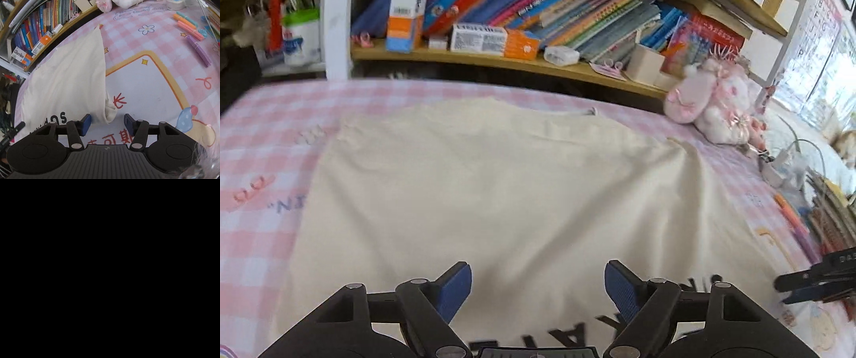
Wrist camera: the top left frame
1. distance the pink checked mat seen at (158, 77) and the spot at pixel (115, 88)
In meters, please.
0.081 m
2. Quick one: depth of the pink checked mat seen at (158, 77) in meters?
0.159 m
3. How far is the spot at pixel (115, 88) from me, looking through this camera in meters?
0.192 m
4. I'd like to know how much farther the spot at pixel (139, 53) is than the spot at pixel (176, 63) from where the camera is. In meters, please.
0.043 m
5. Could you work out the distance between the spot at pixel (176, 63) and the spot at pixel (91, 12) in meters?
0.403 m
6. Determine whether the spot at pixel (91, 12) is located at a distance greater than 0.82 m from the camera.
No
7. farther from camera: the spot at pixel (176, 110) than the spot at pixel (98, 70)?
No
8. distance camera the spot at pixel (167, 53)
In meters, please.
0.162 m
